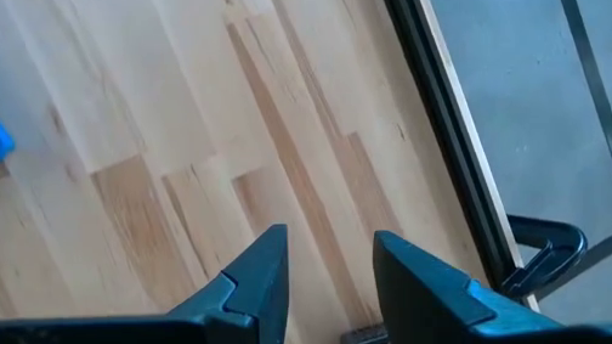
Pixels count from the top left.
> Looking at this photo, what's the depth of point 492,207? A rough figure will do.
Somewhere near 36 centimeters.
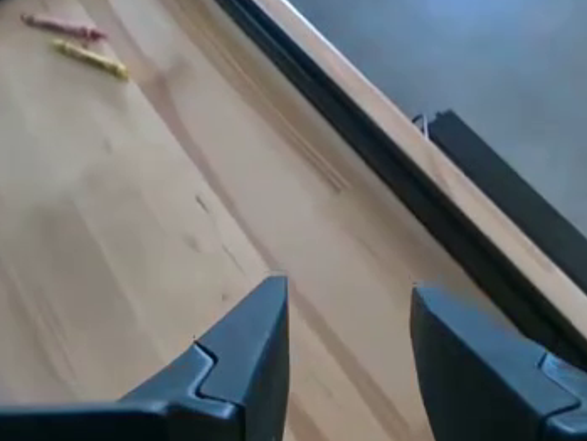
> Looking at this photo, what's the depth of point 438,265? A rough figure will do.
Somewhere near 34 centimeters.
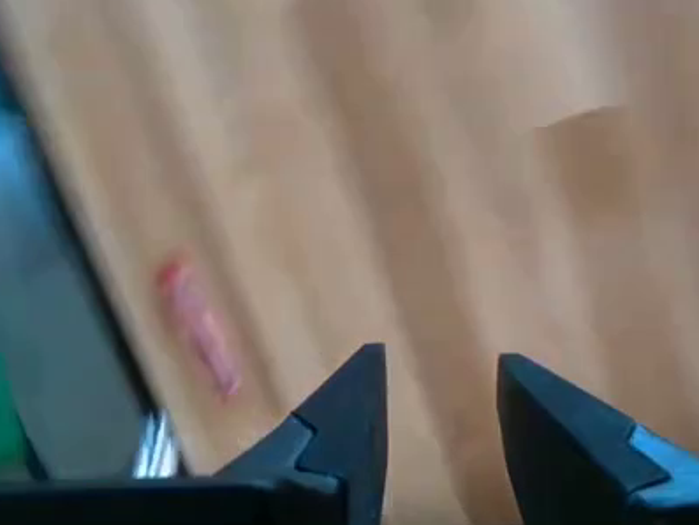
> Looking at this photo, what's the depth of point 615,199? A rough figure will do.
Somewhere near 25 centimeters.
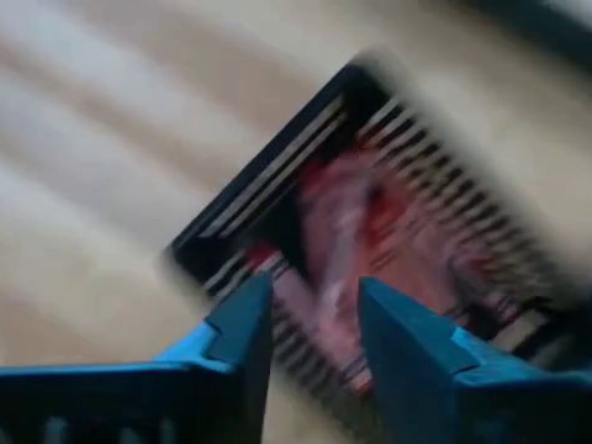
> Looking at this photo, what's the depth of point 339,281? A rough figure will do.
Somewhere near 19 centimeters.
